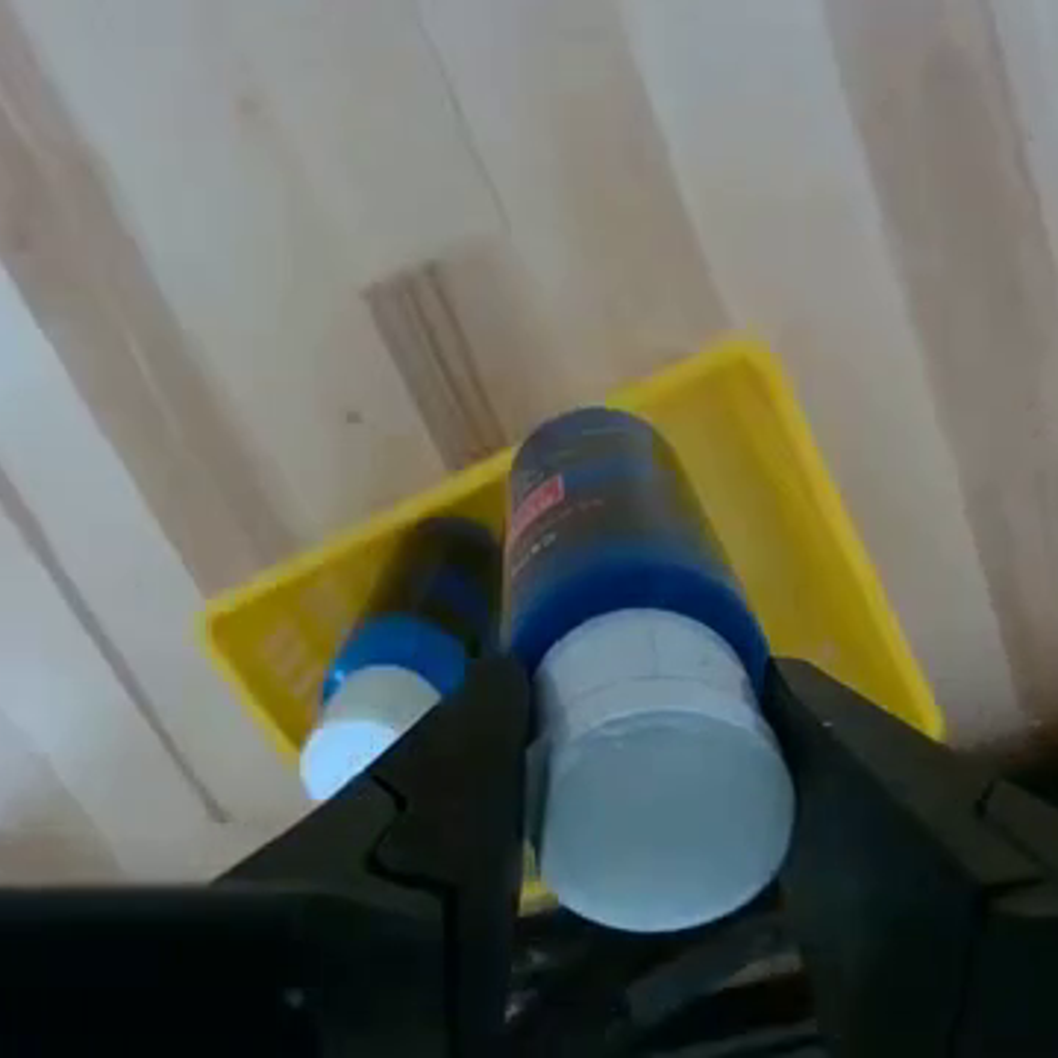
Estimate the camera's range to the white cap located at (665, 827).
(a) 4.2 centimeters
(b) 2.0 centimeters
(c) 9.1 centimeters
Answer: (c)
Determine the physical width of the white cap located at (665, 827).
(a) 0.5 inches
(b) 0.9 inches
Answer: (b)
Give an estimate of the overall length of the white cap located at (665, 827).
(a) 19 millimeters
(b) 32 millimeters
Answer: (b)
